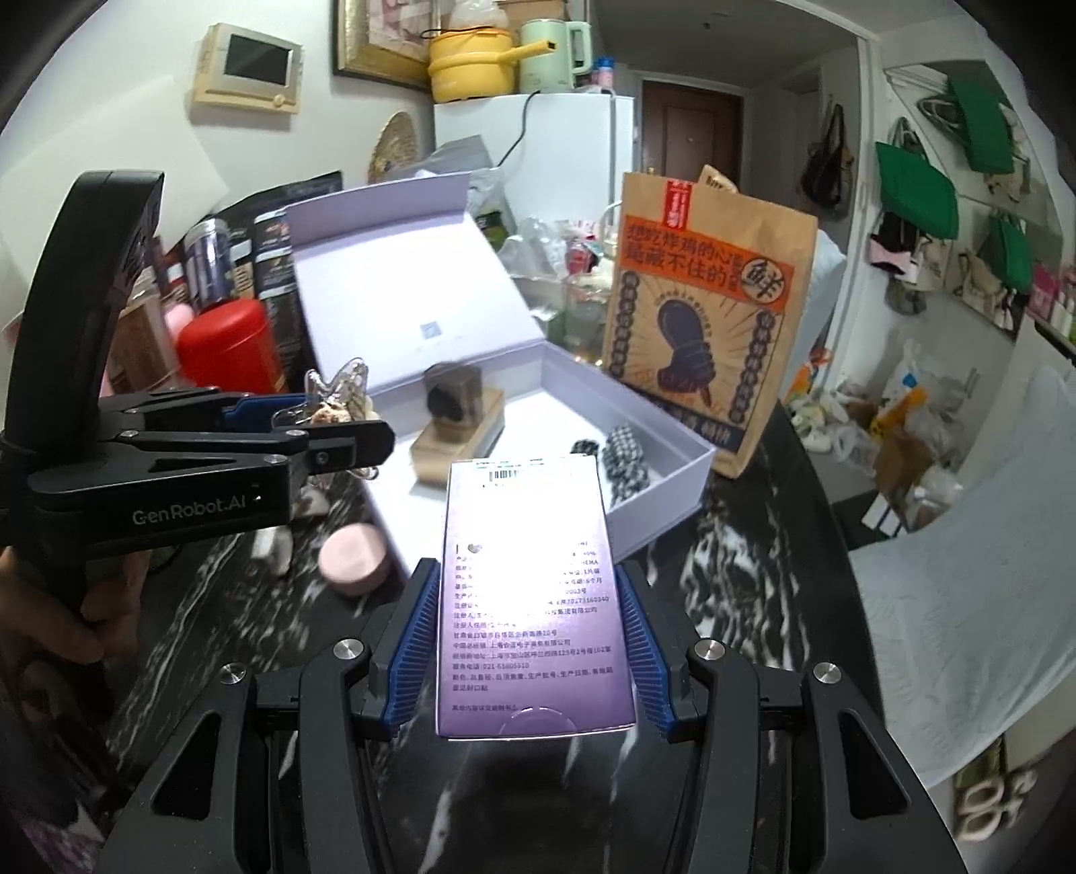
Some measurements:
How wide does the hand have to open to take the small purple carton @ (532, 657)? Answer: Approx. 4.8 cm
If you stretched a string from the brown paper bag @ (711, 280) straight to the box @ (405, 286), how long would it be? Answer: Approx. 29.4 cm
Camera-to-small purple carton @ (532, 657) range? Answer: Approx. 9.5 cm
